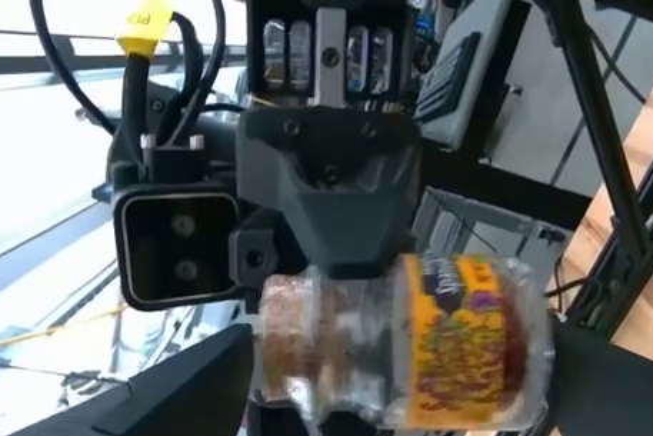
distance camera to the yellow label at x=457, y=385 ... 0.091 m
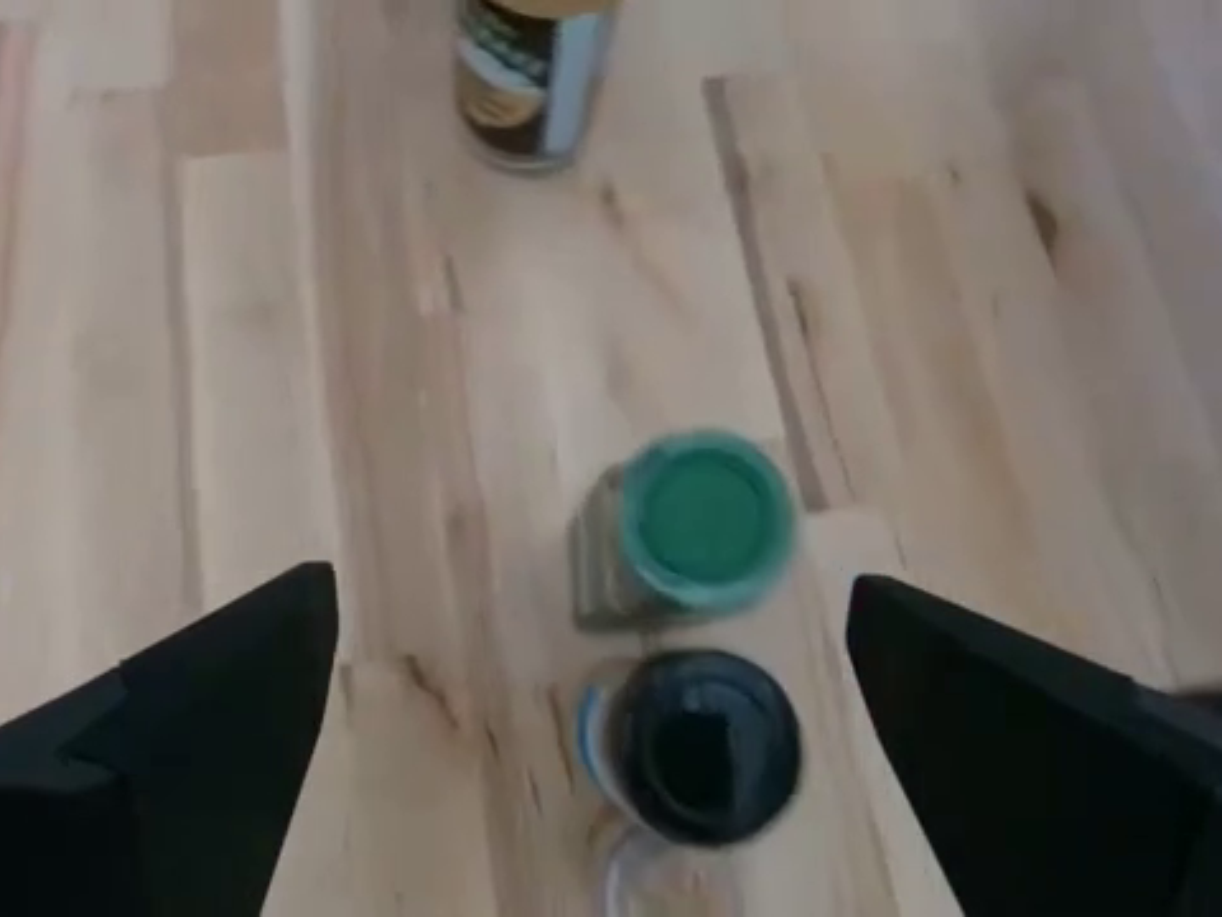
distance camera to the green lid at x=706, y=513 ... 0.200 m
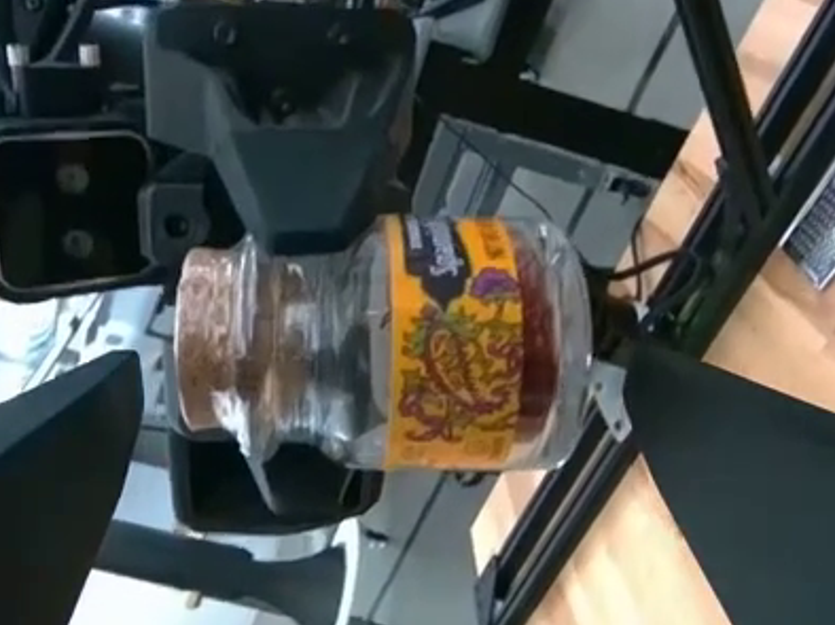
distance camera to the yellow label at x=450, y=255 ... 0.097 m
